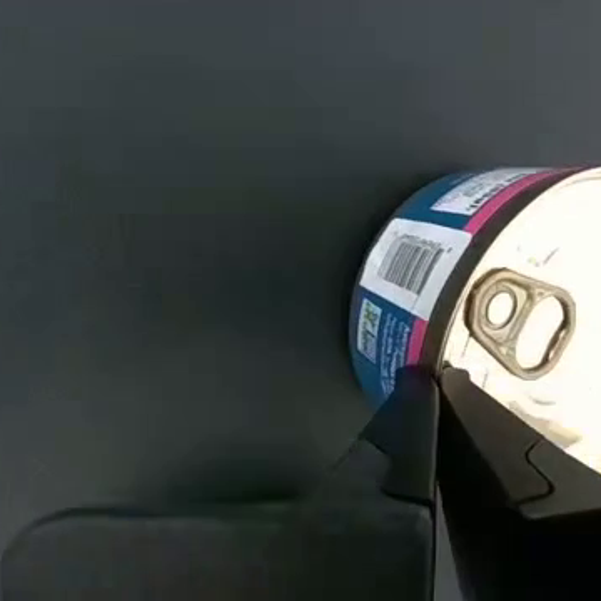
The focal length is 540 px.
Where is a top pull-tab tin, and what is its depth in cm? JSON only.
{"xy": [506, 294], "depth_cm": 12.7}
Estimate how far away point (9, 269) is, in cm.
10.3
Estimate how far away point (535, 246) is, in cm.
12.7
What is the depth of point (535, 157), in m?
0.157
